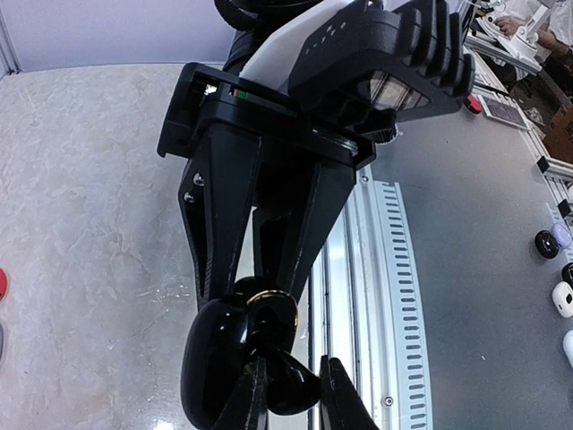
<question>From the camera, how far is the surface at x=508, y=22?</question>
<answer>32.0 in.</answer>
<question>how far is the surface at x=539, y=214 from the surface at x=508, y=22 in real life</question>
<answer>34.7 in.</answer>
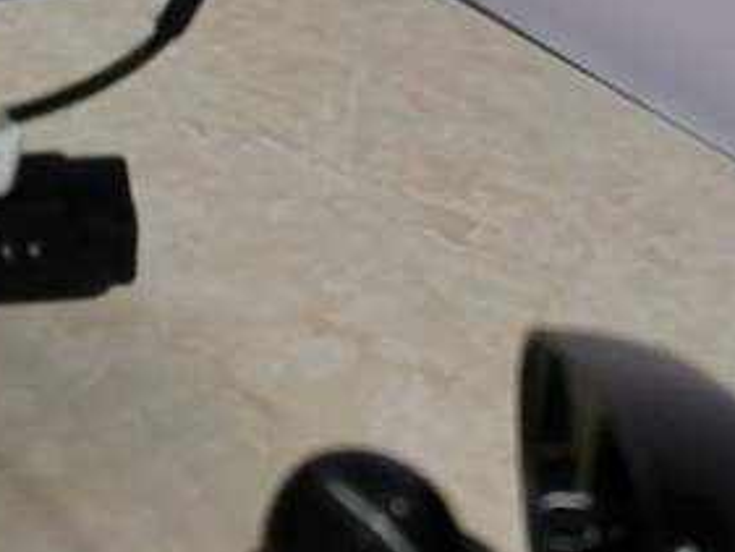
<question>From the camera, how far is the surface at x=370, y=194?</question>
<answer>25.3 in.</answer>
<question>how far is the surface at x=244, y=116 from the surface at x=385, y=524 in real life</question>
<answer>24.3 in.</answer>
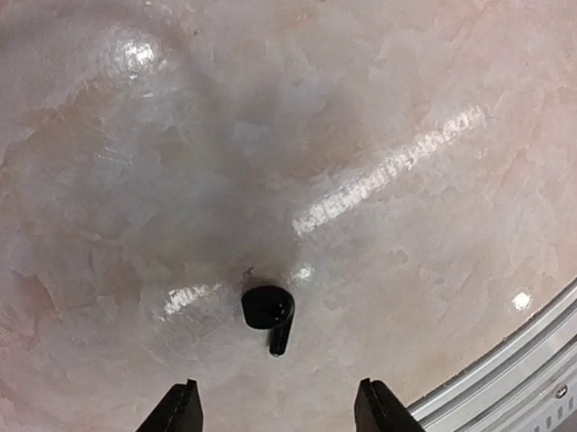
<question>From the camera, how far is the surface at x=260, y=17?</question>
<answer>4.3 in.</answer>
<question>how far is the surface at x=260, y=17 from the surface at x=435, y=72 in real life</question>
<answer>2.5 in.</answer>
